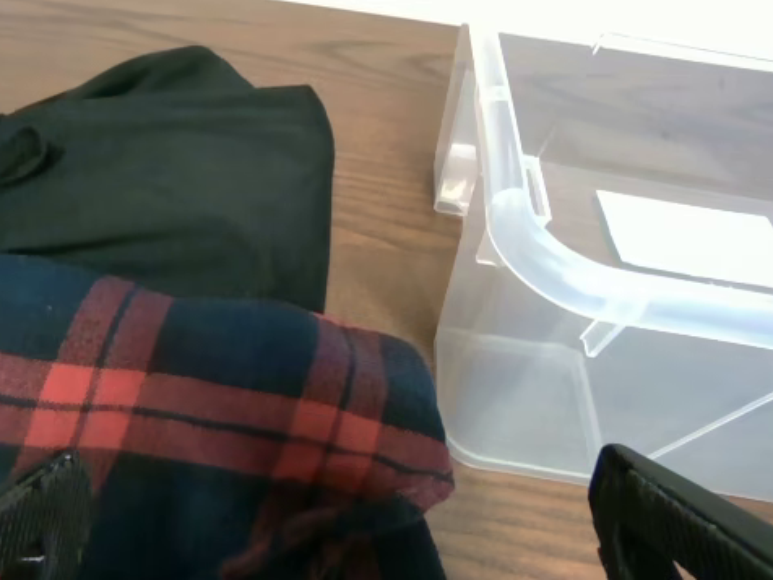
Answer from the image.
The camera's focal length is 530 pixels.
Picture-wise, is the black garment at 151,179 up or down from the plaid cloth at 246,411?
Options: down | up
up
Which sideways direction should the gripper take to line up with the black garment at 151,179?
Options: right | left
left
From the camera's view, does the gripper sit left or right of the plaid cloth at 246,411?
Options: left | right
right
